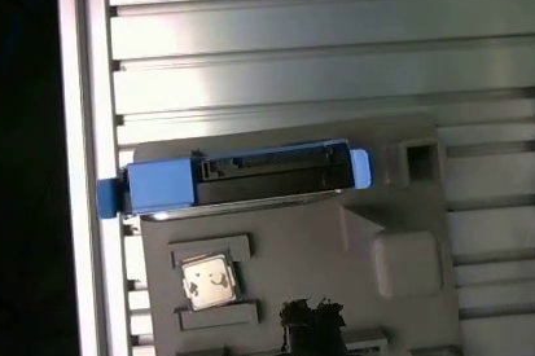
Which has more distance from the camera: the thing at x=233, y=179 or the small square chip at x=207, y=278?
the small square chip
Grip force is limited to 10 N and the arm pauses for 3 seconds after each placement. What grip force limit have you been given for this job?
10 N
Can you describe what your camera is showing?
A grey fixture sits on a ribbed metal surface, holding a long dark part with blue ends and a small square silver chip, with a dark ragged-topped object near the bottom edge.
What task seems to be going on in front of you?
Computer parts seem to be getting placed in or picked from a grey fixture.
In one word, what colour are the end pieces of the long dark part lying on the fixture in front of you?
Blue
